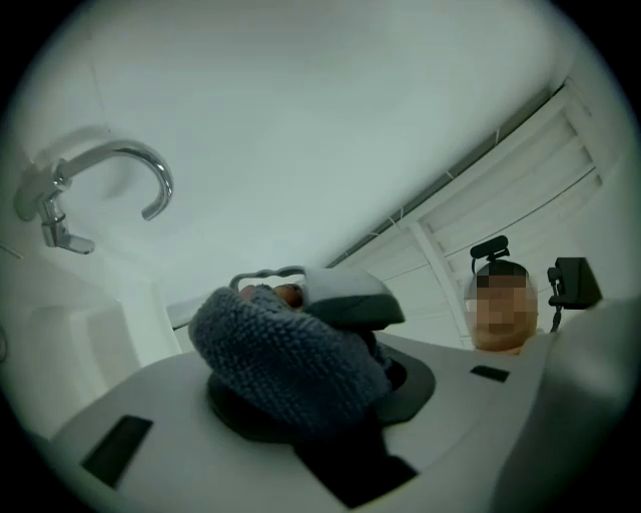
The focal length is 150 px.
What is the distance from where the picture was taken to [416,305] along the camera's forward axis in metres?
1.962

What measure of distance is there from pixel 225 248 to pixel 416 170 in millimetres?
1104

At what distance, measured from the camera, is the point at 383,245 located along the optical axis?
2135mm

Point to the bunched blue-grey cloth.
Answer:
[284,356]

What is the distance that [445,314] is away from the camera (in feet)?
5.270

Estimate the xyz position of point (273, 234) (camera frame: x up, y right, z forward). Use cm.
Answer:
(9.8, -20.8, 66.0)

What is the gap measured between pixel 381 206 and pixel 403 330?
2.284 m

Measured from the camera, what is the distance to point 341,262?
9.173 feet

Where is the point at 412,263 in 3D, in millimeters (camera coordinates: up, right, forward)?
(-84, 1231, 1832)

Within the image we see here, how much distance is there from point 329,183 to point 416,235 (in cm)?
143.3

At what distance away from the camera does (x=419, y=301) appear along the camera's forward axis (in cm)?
190.1

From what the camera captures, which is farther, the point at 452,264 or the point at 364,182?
the point at 452,264

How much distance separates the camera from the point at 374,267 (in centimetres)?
241.3

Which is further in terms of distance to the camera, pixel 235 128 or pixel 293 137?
pixel 293 137

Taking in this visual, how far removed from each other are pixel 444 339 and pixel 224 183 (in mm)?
2838

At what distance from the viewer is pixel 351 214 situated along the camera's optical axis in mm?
946

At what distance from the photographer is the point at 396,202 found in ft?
4.047

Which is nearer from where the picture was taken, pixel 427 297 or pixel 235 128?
pixel 235 128
